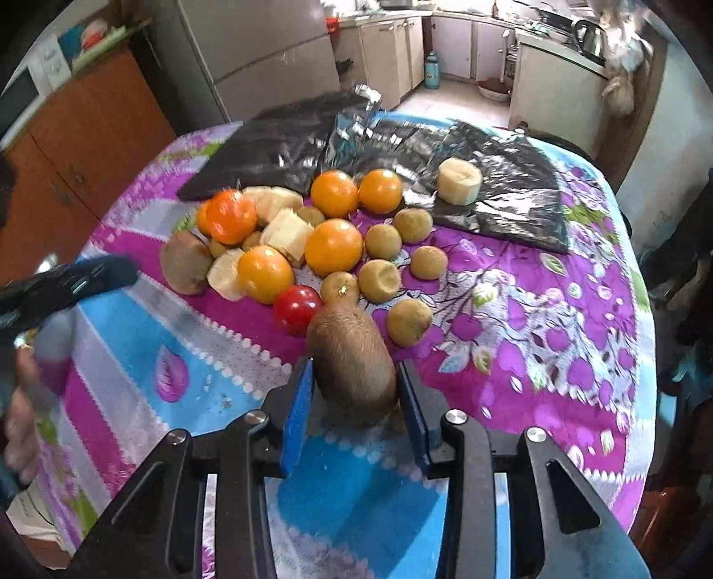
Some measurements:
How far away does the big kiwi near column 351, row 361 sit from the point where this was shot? ~110 millimeters
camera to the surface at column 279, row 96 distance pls ~739 millimeters
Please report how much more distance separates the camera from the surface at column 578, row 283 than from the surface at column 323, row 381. ~40 millimeters
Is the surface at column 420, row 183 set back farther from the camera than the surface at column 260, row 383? Yes
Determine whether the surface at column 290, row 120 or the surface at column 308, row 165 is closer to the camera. The surface at column 308, row 165
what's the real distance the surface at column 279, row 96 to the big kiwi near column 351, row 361 ~994 millimeters
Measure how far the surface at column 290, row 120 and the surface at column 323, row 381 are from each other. ~354 millimeters
